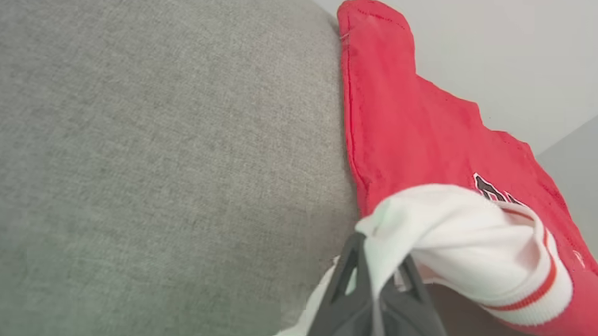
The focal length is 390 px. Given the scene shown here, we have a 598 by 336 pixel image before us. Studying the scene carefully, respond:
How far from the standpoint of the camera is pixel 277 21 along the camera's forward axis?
0.295m

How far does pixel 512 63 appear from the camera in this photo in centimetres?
57.5

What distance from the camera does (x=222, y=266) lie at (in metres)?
0.163

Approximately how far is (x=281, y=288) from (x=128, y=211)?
66mm

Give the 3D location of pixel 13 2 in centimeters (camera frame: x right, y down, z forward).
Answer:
(-12.0, -7.1, 18.9)

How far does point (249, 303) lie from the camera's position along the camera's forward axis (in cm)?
16.0

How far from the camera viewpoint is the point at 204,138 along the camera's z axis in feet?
0.634

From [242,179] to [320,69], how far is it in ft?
0.422

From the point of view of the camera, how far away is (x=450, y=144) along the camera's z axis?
1.002 ft

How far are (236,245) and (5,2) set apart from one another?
0.465 ft

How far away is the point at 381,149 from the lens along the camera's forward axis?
23.9 centimetres

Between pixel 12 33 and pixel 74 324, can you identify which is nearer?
pixel 74 324

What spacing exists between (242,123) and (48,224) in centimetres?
9.5

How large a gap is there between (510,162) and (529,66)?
0.313 metres

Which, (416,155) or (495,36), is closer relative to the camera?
(416,155)

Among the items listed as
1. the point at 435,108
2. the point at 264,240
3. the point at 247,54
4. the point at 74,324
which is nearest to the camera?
the point at 74,324

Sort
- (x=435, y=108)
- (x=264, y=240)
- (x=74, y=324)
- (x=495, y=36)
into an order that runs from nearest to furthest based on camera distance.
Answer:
(x=74, y=324) → (x=264, y=240) → (x=435, y=108) → (x=495, y=36)

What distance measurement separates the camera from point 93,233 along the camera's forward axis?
0.148 m

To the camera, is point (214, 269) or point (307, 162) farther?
point (307, 162)

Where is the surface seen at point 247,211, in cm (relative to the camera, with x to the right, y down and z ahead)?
(-2.2, 2.0, 18.2)

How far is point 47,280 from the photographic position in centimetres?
13.5

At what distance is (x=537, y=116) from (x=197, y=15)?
2.079 ft

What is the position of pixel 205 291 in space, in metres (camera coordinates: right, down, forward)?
(-0.035, 0.047, 0.155)
